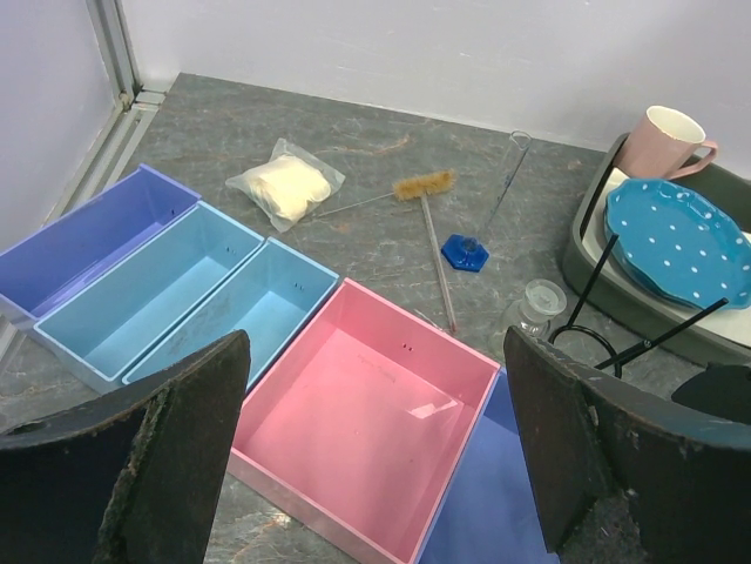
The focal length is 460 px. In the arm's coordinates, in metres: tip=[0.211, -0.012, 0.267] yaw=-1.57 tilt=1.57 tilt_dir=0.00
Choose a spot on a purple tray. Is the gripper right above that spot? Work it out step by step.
Purple tray: pixel (68, 253)
Going straight down, the gripper lands at: (317, 522)
Gap right in the picture ≈ -0.245 m
Gap up in the picture ≈ 0.202 m
Picture right, in the arm's axes = (cos(yaw), sin(yaw)) = (cos(-1.57), sin(-1.57)) = (0.001, -1.000)
Picture up, in the arm's axes = (-sin(yaw), cos(yaw)) = (1.000, 0.001)
Move = gap right * picture right + gap up * picture up = -0.245 * (0.001, -1.000) + 0.202 * (1.000, 0.001) = (0.202, 0.245) m
Target = tip + move = (0.211, -0.012) + (0.202, 0.245) = (0.413, 0.233) m
Length of the move = sqrt(0.202^2 + 0.245^2) = 0.318 m
Lined up (within 0.02 m)? 0.318 >= 0.02, so no
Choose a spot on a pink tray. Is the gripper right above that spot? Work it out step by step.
Pink tray: pixel (356, 428)
Going straight down, the gripper lands at: (317, 522)
Gap right in the picture ≈ 0.026 m
Gap up in the picture ≈ 0.075 m
Picture right, in the arm's axes = (cos(yaw), sin(yaw)) = (cos(-1.57), sin(-1.57)) = (0.001, -1.000)
Picture up, in the arm's axes = (-sin(yaw), cos(yaw)) = (1.000, 0.001)
Move = gap right * picture right + gap up * picture up = 0.026 * (0.001, -1.000) + 0.075 * (1.000, 0.001) = (0.075, -0.026) m
Target = tip + move = (0.211, -0.012) + (0.075, -0.026) = (0.286, -0.038) m
Length of the move = sqrt(0.075^2 + (-0.026)^2) = 0.079 m
Lined up (within 0.02 m)? 0.079 >= 0.02, so no
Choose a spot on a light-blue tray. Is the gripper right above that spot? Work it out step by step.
Light-blue tray: pixel (106, 329)
Going straight down, the gripper lands at: (317, 522)
Gap right in the picture ≈ -0.195 m
Gap up in the picture ≈ 0.139 m
Picture right, in the arm's axes = (cos(yaw), sin(yaw)) = (cos(-1.57), sin(-1.57)) = (0.001, -1.000)
Picture up, in the arm's axes = (-sin(yaw), cos(yaw)) = (1.000, 0.001)
Move = gap right * picture right + gap up * picture up = -0.195 * (0.001, -1.000) + 0.139 * (1.000, 0.001) = (0.139, 0.195) m
Target = tip + move = (0.211, -0.012) + (0.139, 0.195) = (0.350, 0.183) m
Length of the move = sqrt(0.139^2 + 0.195^2) = 0.239 m
Lined up (within 0.02 m)? 0.239 >= 0.02, so no
